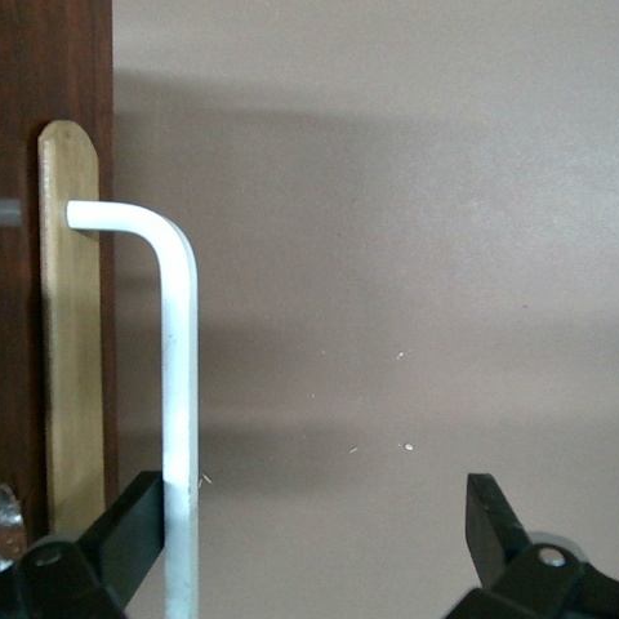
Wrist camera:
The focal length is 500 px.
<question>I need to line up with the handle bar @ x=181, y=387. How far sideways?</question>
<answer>From here, 1.4 in left.</answer>
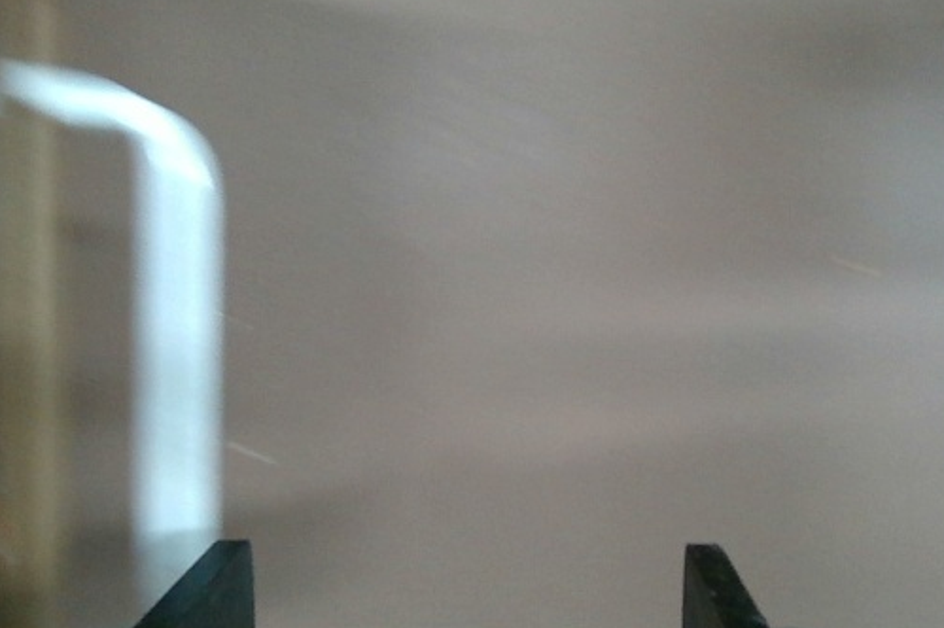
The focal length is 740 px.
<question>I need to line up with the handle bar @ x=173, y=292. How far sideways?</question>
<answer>From here, 4.9 in left.</answer>
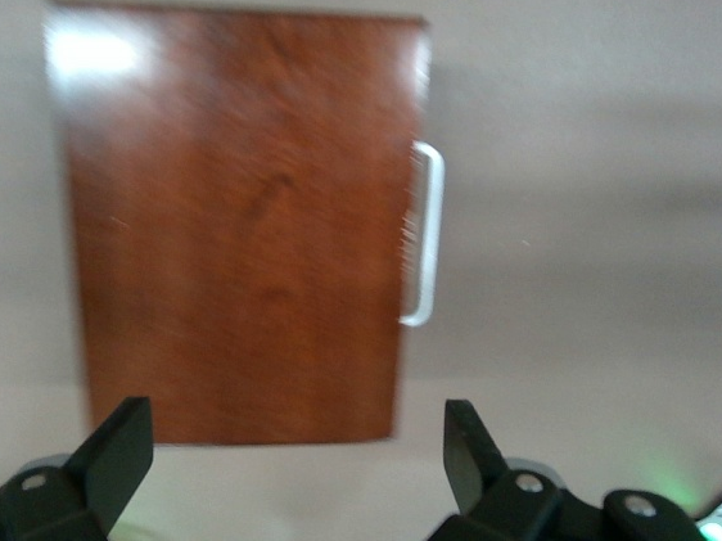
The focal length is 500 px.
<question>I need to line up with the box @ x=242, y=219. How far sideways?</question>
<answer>From here, 2.1 in left.</answer>
